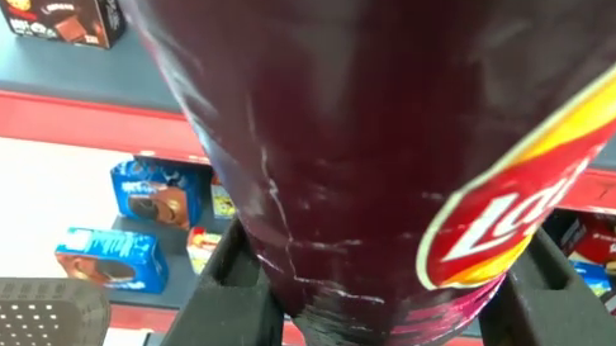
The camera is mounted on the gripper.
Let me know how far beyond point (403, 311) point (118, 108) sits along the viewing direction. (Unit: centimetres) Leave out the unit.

29.3

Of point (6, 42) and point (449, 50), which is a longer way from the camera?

point (6, 42)

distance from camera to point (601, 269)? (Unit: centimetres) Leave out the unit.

61.9

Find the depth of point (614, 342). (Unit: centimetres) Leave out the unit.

6.2

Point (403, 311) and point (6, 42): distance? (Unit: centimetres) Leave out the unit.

44.8

